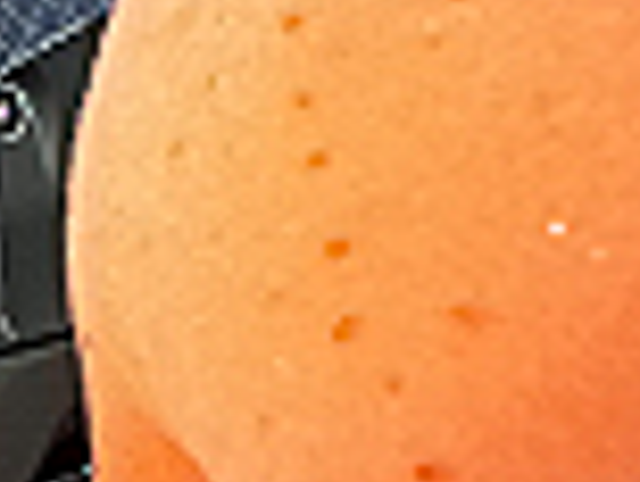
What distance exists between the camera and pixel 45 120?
65.1cm

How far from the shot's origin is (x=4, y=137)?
674mm

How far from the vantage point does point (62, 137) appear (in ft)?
2.111

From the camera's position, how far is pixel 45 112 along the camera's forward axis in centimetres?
65.1

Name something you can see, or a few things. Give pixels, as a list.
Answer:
- sponge [477,203]

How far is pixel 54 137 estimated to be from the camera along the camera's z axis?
646 millimetres

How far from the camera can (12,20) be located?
3.309 ft
